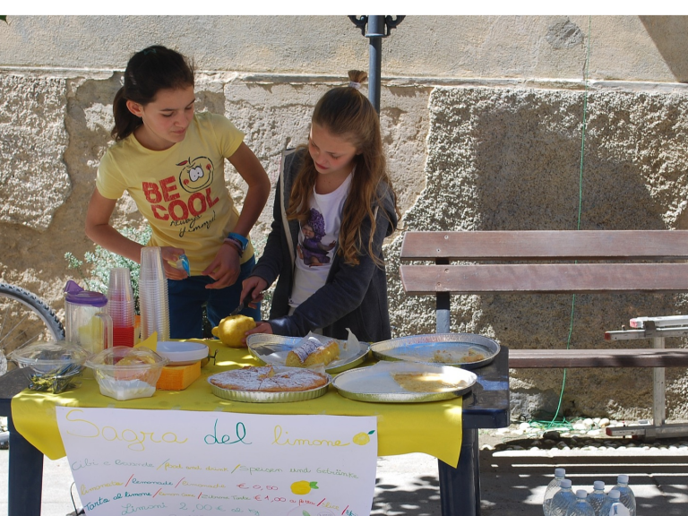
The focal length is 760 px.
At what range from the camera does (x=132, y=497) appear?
5.71ft

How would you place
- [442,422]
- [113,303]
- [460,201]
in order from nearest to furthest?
[442,422]
[113,303]
[460,201]

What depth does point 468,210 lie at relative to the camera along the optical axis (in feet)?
12.8

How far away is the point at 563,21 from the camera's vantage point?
390 centimetres

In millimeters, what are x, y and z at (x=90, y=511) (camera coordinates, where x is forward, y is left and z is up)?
(1752, 579, -582)

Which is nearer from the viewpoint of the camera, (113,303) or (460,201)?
(113,303)

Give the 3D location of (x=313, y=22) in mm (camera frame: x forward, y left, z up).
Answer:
(3969, 161, 1230)

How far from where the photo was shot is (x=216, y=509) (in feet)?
5.66

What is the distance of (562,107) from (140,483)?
2943 millimetres

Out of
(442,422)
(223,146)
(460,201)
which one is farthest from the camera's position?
(460,201)

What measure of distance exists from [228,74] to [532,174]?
1.67 meters

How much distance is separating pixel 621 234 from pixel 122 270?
2.30 meters

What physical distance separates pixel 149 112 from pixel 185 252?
0.51 metres

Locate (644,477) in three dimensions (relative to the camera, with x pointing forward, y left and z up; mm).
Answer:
(3201, -1284, -940)

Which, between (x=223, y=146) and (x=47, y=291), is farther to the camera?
(x=47, y=291)

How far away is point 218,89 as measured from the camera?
398cm

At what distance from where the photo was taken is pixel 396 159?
396 cm

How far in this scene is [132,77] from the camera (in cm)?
246

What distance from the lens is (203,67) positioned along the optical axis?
4.01m

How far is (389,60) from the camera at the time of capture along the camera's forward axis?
3.97m

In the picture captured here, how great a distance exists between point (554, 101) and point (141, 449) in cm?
291

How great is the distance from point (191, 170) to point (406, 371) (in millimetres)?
1152

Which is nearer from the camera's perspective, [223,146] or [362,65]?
[223,146]
